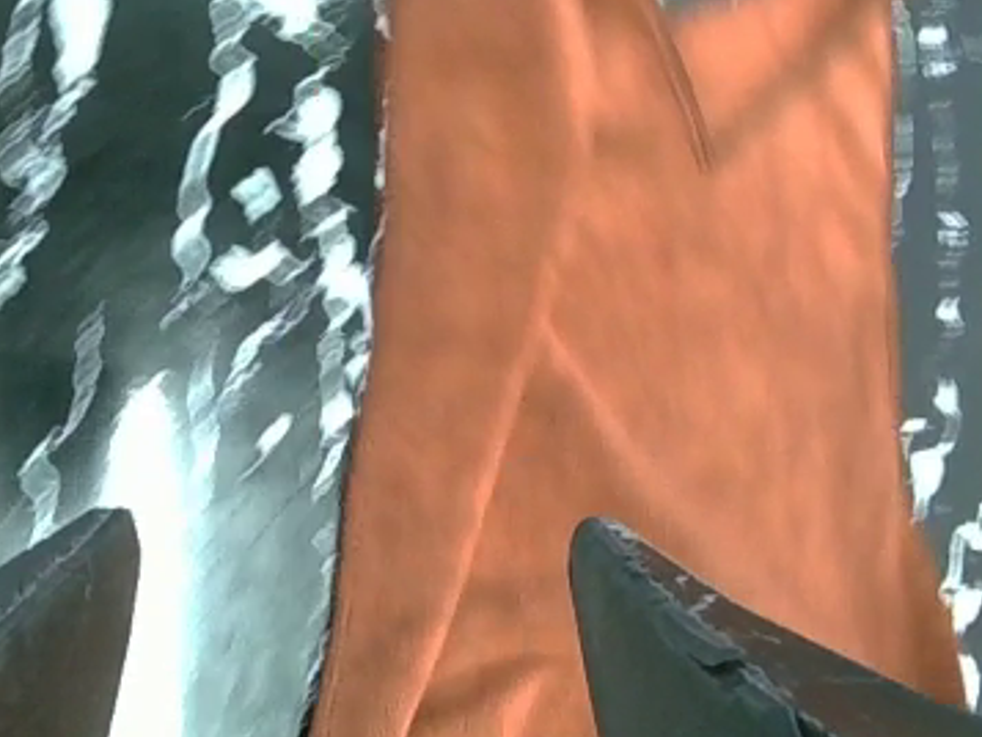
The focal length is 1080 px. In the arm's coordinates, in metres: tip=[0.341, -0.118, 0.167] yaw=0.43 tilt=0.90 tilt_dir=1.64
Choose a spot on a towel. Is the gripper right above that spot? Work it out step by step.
Towel: at (642, 397)
Spot straight below the gripper: (123, 452)
Offset right in the image ~ 0.171 m
Offset up in the image ~ 0.015 m
Image right, in the arm's axes = (cos(yaw), sin(yaw)) = (cos(0.43), sin(0.43)) = (0.909, 0.417)
Image up, in the arm's axes = (-sin(yaw), cos(yaw)) = (-0.417, 0.909)
Move = offset right * image right + offset up * image up = 0.171 * (0.909, 0.417) + 0.015 * (-0.417, 0.909) = (0.149, 0.085) m
Goal = tip + move = (0.341, -0.118) + (0.149, 0.085) = (0.490, -0.033) m
Length of the move = sqrt(0.149**2 + 0.085**2) = 0.172 m
Lined up (within 0.02 m)? 0.172 >= 0.02, so no
